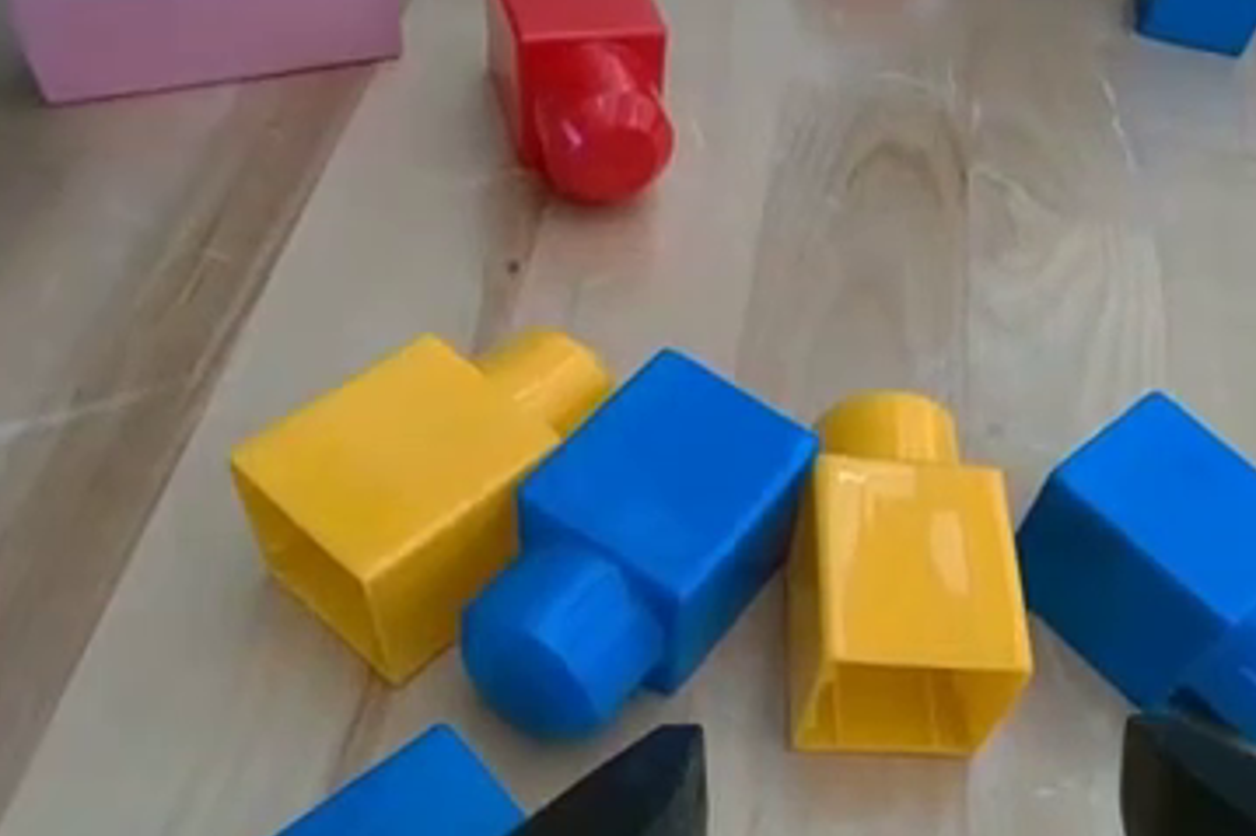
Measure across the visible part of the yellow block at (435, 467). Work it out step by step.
Real size ≈ 3.4 cm
Opposite edges: (345, 384), (515, 541)
Size in the image = √((515 − 345)² + (541 − 384)²) = 231 px
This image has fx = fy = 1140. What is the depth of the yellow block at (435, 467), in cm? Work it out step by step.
Depth = focal length × real size ÷ size in the image = 1140 × 3.4 ÷ 231 = 16.8 cm
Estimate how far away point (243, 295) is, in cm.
21.6
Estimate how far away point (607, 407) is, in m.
0.18
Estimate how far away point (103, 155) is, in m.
0.23
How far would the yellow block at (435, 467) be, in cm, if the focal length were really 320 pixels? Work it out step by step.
Depth = focal length × real size ÷ size in the image = 320 × 3.4 ÷ 231 = 4.7 cm
